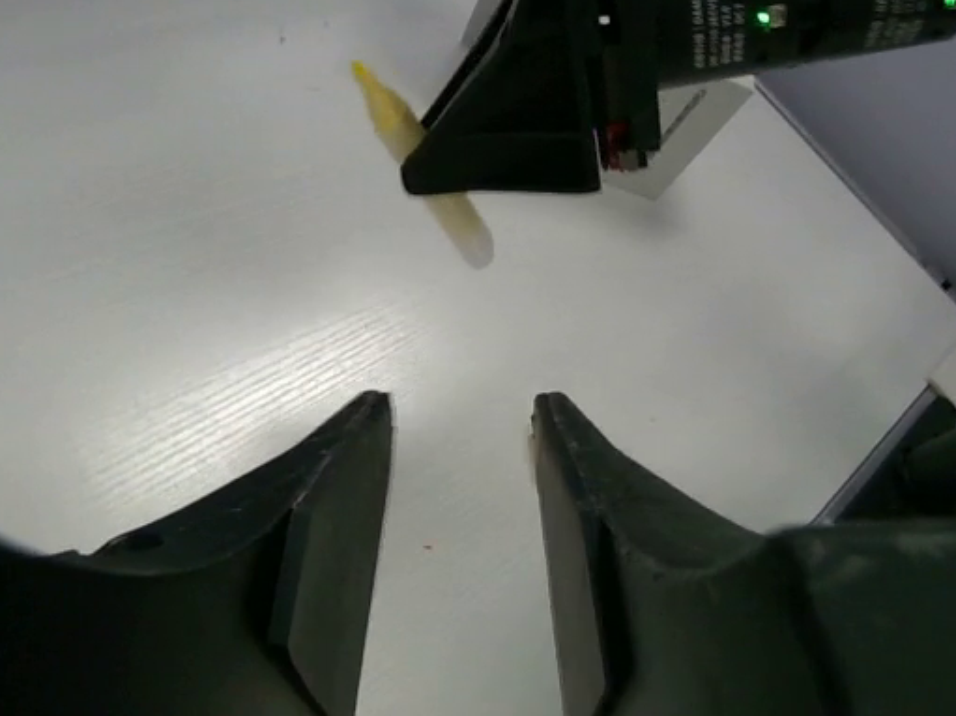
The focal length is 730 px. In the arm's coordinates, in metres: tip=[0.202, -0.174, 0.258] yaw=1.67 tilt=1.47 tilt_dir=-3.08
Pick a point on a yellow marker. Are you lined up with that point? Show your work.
Yellow marker: at (401, 131)
Spot straight below the gripper: (288, 629)
Error right in the picture ≈ -0.002 m
Error up in the picture ≈ 0.154 m
Picture right, in the arm's axes = (cos(yaw), sin(yaw)) = (cos(1.67), sin(1.67)) = (-0.099, 0.995)
Picture up, in the arm's axes = (-sin(yaw), cos(yaw)) = (-0.995, -0.099)
Move = error right · picture right + error up · picture up = -0.002 · (-0.099, 0.995) + 0.154 · (-0.995, -0.099) = (-0.153, -0.017) m
Goal = tip + move = (0.202, -0.174) + (-0.153, -0.017) = (0.049, -0.191) m
Length of the move = √((-0.153)² + (-0.017)²) = 0.154 m
Lined up (within 0.02 m)? 0.154 ≥ 0.02, so no
